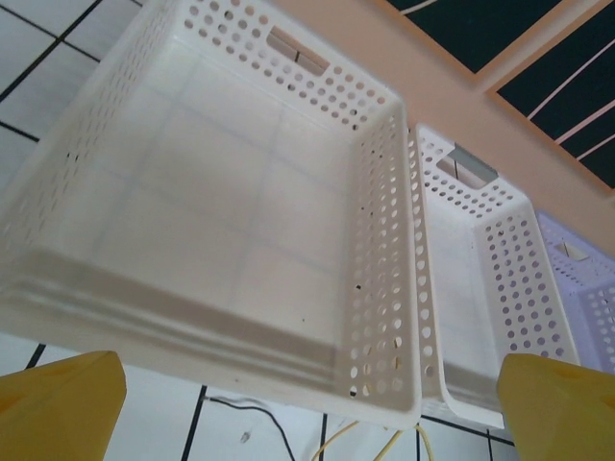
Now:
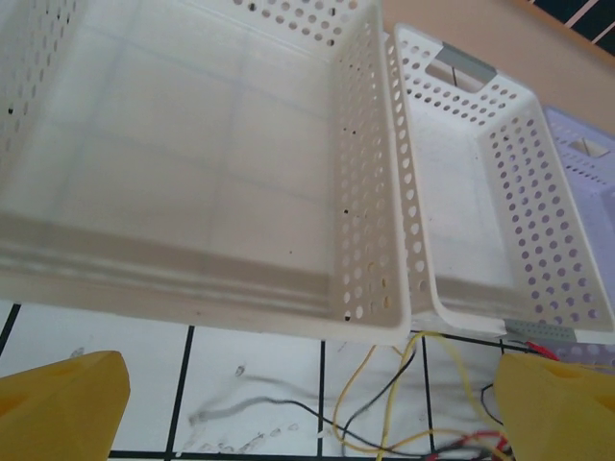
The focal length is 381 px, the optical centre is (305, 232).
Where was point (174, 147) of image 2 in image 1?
[208, 205]
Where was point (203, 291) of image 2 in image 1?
[219, 350]
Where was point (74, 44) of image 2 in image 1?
[132, 99]
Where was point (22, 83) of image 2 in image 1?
[89, 133]
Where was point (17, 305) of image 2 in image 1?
[42, 346]
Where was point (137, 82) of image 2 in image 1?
[183, 140]
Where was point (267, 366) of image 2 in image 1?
[271, 435]
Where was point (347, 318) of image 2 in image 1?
[352, 393]
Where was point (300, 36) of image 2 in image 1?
[329, 117]
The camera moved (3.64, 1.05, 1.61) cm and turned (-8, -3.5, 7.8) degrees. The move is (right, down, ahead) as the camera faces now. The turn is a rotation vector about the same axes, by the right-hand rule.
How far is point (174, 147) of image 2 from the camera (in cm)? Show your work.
Match in image 1: (208, 205)
Lens distortion: small
With the camera's turn undone = (208, 205) rotated by (8, 3.5, -7.8) degrees = (225, 164)
Parallax in x = 225 − 174 = 51 px
Pixels from centre = 225 − 305 = -80 px
Depth = (focal length × move right − pixels from centre × move ahead) ÷ parallax = (381 × 3.64 − (-80) × 1.61) ÷ 51 = (1386.84 − (-128.8)) ÷ 51 = 1515.64 ÷ 51 = 29.7 cm
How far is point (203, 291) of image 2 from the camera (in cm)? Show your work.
Match in image 1: (219, 350)
Lens distortion: small
With the camera's turn undone = (219, 350) rotated by (8, 3.5, -7.8) degrees = (258, 301)
Parallax in x = 258 − 203 = 55 px
Pixels from centre = 258 − 305 = -47 px
Depth = (focal length × move right − pixels from centre × move ahead) ÷ parallax = (381 × 3.64 − (-47) × 1.61) ÷ 55 = (1386.84 − (-75.67)) ÷ 55 = 1462.51 ÷ 55 = 26.6 cm
